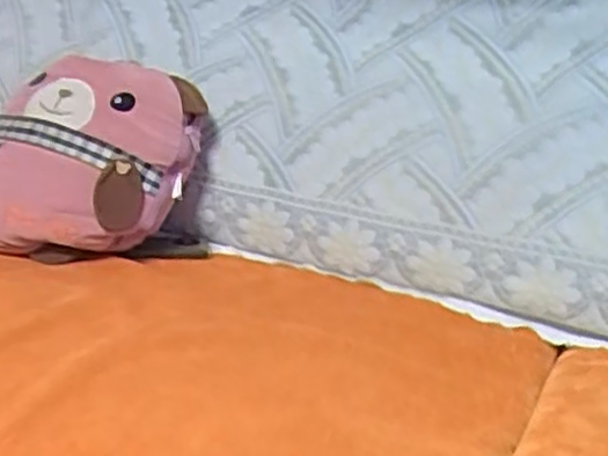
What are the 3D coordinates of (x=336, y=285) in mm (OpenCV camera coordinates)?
(42, 74, 1019)

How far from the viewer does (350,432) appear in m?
0.67

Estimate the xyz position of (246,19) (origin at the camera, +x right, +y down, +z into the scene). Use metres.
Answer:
(-0.089, -0.323, 1.221)

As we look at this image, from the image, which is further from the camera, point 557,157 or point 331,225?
point 331,225

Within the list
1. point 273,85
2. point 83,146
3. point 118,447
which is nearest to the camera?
point 118,447

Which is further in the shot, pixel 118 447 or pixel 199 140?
pixel 199 140

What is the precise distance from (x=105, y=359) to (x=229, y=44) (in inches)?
26.39

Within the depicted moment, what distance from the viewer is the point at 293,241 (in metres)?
1.07

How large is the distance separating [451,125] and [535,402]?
0.36 meters

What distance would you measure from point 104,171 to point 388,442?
522 mm

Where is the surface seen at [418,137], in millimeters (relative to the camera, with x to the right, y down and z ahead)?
(147, -117, 1011)

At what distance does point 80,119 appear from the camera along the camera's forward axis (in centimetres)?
106.8

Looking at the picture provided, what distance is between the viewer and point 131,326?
0.81 meters

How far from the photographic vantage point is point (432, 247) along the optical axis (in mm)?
992

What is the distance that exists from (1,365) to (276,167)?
1.517ft

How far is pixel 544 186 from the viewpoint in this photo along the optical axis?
0.94 meters

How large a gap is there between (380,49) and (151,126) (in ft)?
1.09

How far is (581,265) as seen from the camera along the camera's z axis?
3.004ft

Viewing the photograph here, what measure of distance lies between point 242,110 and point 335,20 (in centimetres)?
19.5

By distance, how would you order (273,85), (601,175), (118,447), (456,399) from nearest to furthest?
1. (118,447)
2. (456,399)
3. (601,175)
4. (273,85)

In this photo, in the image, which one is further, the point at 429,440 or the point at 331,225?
the point at 331,225

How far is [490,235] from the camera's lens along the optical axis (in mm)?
957

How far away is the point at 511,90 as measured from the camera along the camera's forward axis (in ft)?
3.25
